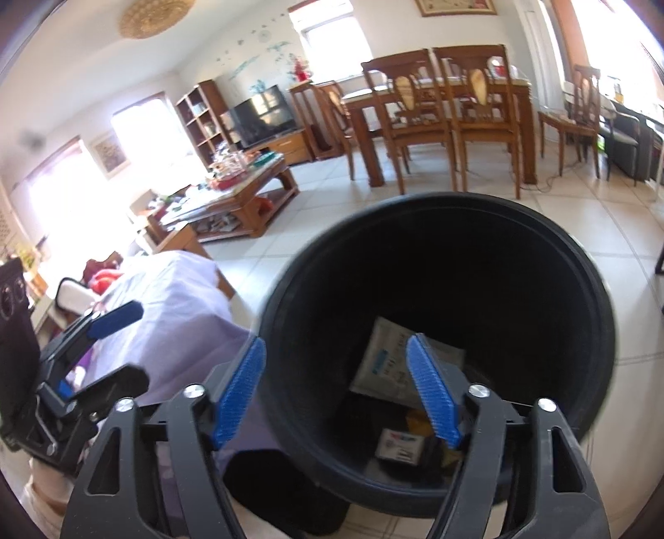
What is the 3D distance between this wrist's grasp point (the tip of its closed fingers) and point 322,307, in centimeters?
13.0

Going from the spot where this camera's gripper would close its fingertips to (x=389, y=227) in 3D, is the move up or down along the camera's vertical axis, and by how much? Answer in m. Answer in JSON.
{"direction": "up", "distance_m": 0.092}

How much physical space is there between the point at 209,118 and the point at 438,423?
15.362ft

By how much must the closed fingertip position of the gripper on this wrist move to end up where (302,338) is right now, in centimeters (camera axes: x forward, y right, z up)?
(10.1, -2.9, -1.9)

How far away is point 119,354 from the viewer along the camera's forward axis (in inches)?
9.80

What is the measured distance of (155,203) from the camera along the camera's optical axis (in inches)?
110.22

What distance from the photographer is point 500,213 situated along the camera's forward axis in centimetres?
21.1

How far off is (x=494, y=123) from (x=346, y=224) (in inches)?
64.44

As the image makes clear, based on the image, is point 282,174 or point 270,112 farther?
point 270,112

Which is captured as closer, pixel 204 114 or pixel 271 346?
pixel 271 346

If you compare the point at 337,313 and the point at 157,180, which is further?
the point at 157,180

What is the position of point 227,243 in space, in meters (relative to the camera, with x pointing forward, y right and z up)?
(2.237, -0.991, 0.337)

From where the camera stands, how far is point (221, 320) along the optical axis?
289mm

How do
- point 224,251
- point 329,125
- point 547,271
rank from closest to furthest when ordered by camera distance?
point 547,271, point 224,251, point 329,125

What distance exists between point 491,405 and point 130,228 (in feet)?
13.362

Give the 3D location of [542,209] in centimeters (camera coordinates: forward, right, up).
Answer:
(119.4, 134.7, 45.1)

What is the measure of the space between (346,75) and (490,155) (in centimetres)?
213.4

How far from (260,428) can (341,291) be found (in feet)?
0.842

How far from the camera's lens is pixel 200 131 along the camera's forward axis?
3.456 metres

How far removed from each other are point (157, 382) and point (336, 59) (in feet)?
12.284

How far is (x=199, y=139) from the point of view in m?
3.572

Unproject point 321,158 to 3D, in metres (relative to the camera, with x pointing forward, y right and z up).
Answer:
(3.109, -0.155, 1.595)

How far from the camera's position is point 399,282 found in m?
0.289

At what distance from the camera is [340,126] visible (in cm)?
191.6

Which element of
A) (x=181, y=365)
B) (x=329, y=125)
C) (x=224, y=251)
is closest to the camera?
(x=181, y=365)

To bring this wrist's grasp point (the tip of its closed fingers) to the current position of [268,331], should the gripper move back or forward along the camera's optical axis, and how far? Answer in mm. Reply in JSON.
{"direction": "forward", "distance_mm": 70}

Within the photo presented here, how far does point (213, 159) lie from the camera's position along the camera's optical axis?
3867 millimetres
